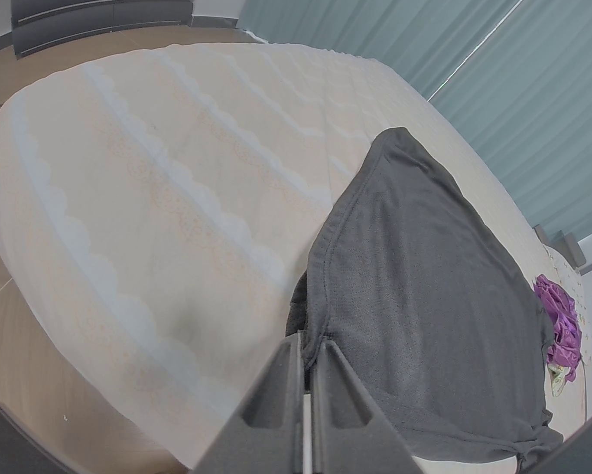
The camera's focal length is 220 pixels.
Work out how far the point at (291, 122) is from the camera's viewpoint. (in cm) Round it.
23 centimeters
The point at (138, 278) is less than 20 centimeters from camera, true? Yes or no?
yes
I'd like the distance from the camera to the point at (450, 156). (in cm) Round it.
52 centimeters
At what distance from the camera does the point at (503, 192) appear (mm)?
832 millimeters
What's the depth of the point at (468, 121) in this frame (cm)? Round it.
111 centimeters
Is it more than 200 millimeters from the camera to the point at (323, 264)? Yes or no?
no
